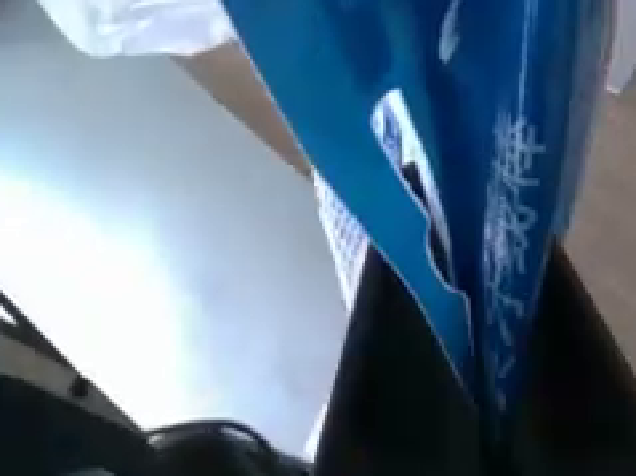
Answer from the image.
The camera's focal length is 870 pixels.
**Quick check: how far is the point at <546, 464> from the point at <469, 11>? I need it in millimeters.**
Somewhere around 40 millimeters.

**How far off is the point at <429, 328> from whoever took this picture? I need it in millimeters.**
The camera is 89 millimeters from the point at <429, 328>.

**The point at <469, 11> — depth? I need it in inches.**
The camera is 2.7 inches from the point at <469, 11>.

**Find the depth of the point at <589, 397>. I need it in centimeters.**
8.1 centimeters from the camera.

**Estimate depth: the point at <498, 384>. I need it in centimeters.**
The point at <498, 384> sits about 8.1 centimeters away.

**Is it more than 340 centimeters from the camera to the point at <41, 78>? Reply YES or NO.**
NO

